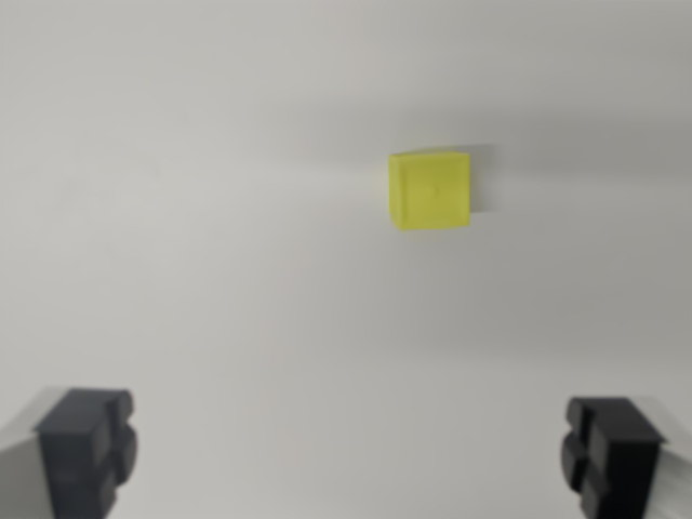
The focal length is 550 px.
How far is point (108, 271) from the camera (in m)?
0.465
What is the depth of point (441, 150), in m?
0.450
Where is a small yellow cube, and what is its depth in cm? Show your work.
Location: (428, 183)
Opposite edges: (429, 154), (429, 228)
Span in the image = 228 - 154 = 74 px
Real span ≈ 5.5 cm
Depth = focal length × real span / span in the image = 550 × 5.5 / 74 = 40.9 cm
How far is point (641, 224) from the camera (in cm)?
46.9
